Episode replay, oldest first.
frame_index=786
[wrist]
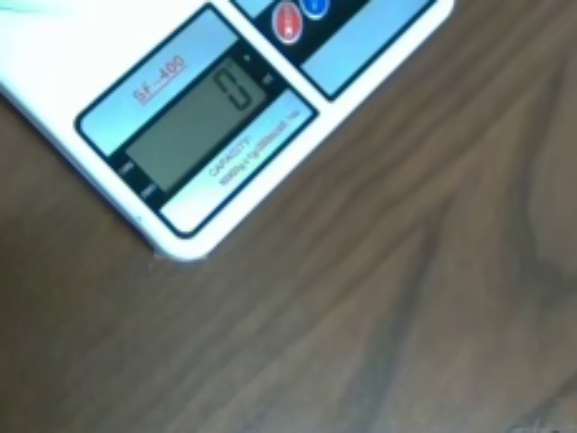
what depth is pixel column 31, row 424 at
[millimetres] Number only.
251
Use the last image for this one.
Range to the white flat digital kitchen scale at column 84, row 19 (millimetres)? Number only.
274
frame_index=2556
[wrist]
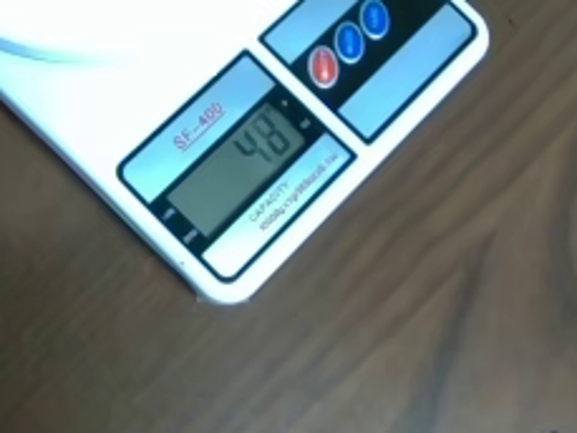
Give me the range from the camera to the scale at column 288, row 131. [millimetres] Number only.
291
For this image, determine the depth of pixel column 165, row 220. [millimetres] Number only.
271
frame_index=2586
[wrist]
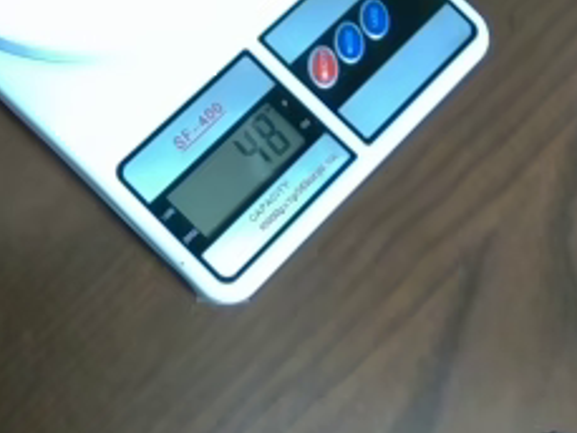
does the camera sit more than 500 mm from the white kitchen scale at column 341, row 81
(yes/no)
no
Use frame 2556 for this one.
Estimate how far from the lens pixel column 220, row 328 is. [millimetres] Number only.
281
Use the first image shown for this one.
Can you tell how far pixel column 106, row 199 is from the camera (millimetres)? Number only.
268
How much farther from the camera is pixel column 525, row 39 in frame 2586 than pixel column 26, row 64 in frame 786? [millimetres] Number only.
80
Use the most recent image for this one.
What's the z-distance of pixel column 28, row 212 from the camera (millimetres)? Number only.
281
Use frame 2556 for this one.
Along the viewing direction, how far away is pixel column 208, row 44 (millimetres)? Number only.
291
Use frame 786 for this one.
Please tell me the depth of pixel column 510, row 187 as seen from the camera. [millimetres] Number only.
315
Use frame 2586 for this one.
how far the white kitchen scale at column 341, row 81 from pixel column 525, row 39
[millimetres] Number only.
88
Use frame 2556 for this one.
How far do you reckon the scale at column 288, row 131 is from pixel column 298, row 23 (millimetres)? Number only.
42
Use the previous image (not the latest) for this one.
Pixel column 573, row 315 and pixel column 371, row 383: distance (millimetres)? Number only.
77
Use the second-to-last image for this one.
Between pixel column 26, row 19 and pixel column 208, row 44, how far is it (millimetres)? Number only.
64
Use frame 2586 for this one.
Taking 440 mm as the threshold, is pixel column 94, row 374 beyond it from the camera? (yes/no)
no
